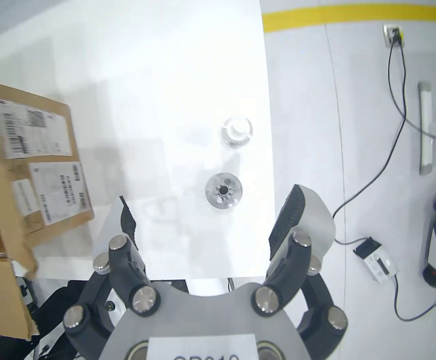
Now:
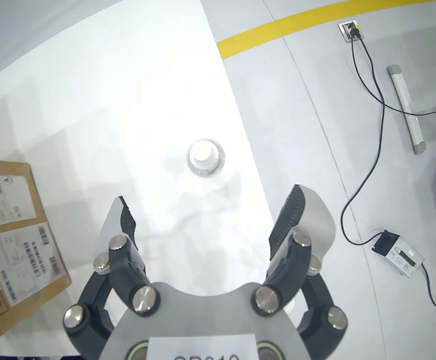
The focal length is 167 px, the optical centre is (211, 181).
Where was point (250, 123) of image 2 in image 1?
[269, 108]
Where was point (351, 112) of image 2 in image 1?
[371, 119]
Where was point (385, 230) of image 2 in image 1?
[370, 237]
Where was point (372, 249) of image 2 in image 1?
[354, 250]
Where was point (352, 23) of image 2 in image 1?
[397, 28]
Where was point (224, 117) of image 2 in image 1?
[255, 99]
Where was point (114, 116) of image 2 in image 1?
[155, 77]
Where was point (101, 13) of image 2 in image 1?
out of view
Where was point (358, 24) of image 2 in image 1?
[403, 31]
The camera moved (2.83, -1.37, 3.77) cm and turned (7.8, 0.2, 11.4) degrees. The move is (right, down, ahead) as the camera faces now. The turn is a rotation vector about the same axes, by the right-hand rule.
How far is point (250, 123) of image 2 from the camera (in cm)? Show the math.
In image 1: (269, 108)
Lens distortion: small
Without the rotation = (269, 108) rotated by (-7.8, -0.2, -11.4) degrees = (253, 124)
Disparity in x = 253 - 250 = 3 px, too small to triangulate
Depth by eye ≈ 84.1 cm
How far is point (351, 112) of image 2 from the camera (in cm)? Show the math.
In image 1: (371, 119)
Lens distortion: too large to triangulate
Depth by eye ≈ 79.5 cm
